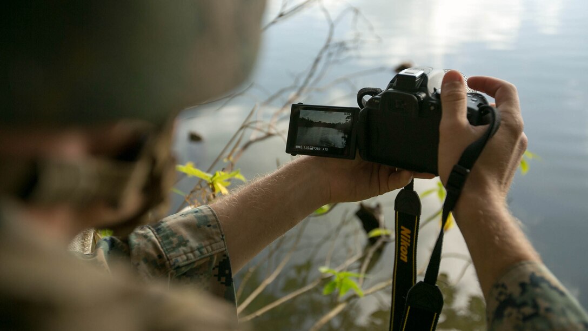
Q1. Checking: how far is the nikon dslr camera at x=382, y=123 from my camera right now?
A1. Approximately 79.6 centimetres

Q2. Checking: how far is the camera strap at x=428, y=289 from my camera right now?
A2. Approximately 75.9 centimetres

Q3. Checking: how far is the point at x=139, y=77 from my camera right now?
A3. Approximately 47.0 centimetres

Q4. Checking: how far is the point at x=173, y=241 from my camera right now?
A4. Approximately 75.0 centimetres

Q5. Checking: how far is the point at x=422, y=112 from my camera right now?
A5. Approximately 75.9 centimetres

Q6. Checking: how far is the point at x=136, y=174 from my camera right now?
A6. Approximately 49.1 centimetres

